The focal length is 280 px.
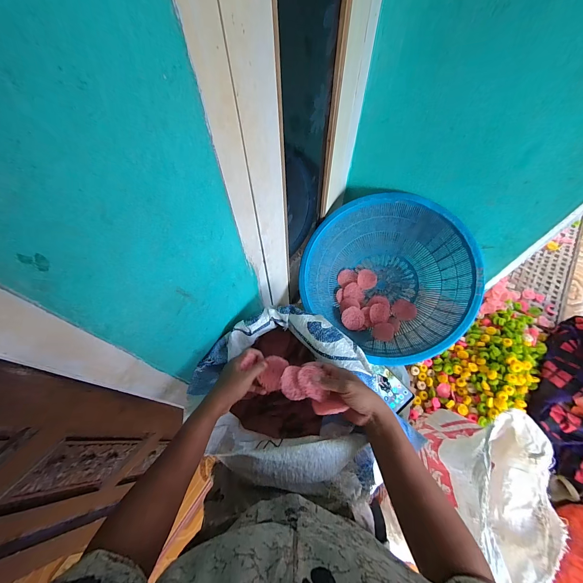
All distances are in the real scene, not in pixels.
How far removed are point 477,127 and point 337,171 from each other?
0.29 metres

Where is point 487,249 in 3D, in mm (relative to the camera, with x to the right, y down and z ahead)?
(519, -112, 736)

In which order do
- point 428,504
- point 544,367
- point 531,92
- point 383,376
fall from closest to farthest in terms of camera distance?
point 428,504 → point 531,92 → point 383,376 → point 544,367

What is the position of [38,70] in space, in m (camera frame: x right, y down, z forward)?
(-0.154, -0.135, 0.170)

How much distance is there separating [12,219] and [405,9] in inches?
25.59

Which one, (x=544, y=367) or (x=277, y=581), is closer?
(x=277, y=581)

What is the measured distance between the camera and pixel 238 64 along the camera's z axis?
0.948 feet

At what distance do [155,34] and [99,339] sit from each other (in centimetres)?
29.3

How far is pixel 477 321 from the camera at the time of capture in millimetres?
1555

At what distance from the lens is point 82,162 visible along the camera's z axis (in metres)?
0.21

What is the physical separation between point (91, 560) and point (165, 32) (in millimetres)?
484

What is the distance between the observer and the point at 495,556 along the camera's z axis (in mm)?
483

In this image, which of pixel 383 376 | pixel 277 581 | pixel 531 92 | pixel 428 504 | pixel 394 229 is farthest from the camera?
pixel 394 229

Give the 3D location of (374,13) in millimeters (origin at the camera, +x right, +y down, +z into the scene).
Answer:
(145, -485, 484)

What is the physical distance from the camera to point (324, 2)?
373mm

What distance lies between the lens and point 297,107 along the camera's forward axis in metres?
0.44

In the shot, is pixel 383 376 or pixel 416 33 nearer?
pixel 416 33

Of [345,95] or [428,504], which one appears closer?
[428,504]

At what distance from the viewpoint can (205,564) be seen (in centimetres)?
26.4

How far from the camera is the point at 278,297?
800 millimetres

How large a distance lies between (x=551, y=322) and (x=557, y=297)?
0.698ft

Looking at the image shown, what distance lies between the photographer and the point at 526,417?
0.68 metres

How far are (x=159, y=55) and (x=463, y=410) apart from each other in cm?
156.0
